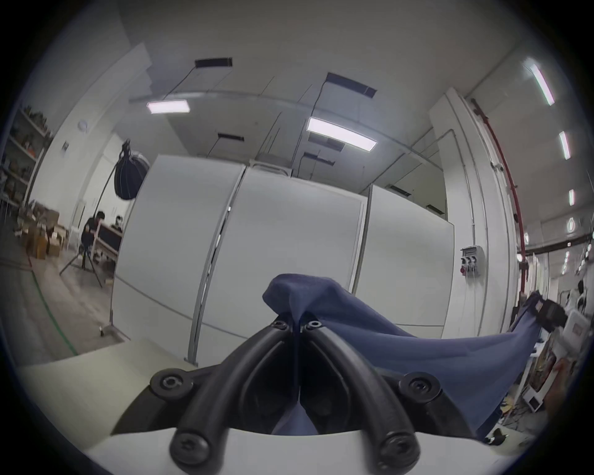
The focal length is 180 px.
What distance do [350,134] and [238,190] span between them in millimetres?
2309

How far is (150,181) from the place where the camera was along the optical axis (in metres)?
1.178

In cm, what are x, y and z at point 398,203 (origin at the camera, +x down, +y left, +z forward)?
(-31.9, -91.8, 139.8)

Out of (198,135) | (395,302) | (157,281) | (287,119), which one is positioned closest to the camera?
(157,281)

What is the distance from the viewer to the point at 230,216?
1.215 m

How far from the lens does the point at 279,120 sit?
15.916 feet

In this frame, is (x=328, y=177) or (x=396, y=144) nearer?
(x=396, y=144)

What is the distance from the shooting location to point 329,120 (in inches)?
129.16

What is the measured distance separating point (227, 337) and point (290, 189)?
3.906 feet

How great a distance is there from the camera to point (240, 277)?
1.146 meters

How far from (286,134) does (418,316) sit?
622.4 centimetres

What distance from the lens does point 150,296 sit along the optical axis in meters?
1.015

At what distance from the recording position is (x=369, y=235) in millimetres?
1299

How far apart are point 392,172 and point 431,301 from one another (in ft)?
18.093

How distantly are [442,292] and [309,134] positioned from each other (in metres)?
5.756

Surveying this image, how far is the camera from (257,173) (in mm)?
1300

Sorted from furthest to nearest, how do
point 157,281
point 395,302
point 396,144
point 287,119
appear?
point 287,119 > point 396,144 > point 395,302 > point 157,281

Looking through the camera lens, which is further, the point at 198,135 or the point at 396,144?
the point at 198,135

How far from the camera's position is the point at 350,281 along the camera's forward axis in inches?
48.33

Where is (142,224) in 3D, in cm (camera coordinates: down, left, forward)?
(-11.2, 130.1, 110.6)

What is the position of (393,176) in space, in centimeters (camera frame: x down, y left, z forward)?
(-216.7, -335.9, 529.4)

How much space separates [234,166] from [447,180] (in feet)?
11.087

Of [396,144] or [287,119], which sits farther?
[287,119]
